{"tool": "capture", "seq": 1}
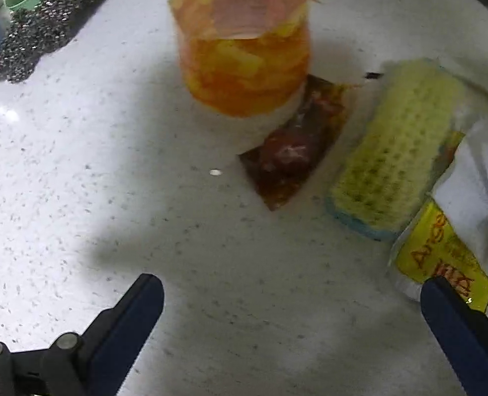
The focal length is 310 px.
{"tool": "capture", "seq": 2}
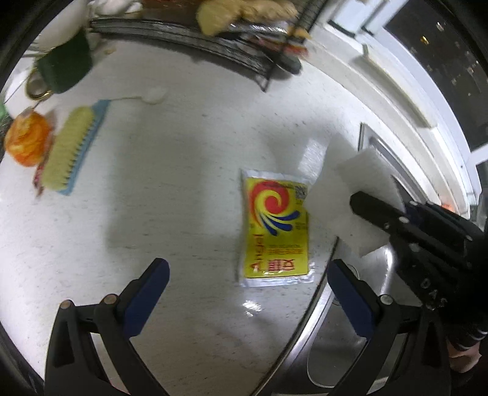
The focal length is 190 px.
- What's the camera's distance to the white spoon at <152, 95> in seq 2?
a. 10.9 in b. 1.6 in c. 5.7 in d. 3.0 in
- c
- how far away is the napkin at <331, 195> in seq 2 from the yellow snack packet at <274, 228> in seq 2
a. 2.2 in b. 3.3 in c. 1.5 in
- a
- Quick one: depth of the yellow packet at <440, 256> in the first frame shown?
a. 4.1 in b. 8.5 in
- a
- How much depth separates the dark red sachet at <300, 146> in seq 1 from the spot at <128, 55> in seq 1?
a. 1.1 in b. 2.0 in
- a
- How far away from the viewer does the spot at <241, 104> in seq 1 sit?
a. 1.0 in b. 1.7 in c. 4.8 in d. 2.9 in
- c
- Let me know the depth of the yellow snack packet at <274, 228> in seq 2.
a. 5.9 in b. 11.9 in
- a
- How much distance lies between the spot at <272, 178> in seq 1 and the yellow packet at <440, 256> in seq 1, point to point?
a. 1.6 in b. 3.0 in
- b
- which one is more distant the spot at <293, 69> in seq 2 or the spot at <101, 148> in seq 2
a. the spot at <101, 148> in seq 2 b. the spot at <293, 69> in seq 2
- b
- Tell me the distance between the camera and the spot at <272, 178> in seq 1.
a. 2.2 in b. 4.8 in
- b
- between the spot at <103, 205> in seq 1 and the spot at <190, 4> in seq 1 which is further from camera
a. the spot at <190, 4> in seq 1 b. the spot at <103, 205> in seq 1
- b
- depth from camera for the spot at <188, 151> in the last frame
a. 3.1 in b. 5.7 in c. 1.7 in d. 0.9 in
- b
